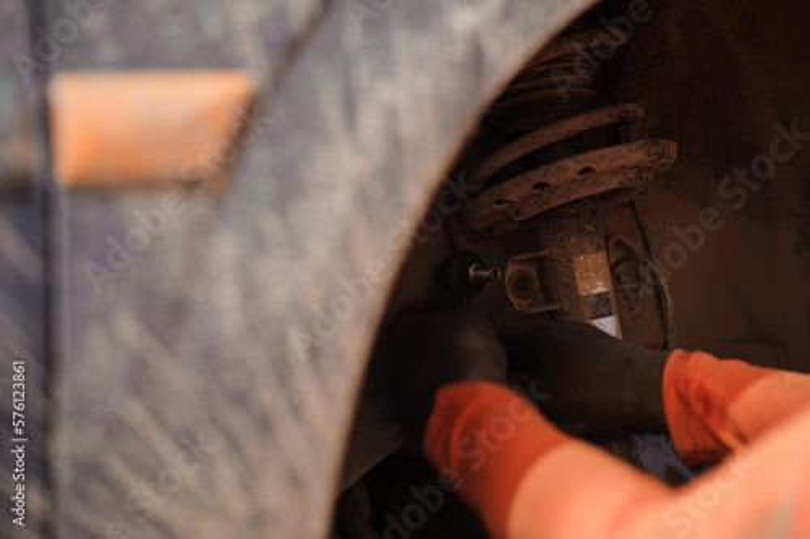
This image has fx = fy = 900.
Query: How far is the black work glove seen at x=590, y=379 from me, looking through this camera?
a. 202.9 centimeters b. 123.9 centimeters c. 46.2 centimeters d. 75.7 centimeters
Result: d
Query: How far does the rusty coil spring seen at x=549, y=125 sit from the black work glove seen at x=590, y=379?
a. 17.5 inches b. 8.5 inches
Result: b
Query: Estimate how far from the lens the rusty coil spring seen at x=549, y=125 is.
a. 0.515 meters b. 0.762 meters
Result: b
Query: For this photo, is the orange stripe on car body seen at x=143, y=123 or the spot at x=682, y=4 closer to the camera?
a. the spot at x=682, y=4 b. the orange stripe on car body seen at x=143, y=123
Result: b
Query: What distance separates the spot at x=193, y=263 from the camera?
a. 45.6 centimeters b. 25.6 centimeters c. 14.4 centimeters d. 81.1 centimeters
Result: a
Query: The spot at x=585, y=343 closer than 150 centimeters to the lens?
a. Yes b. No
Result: a
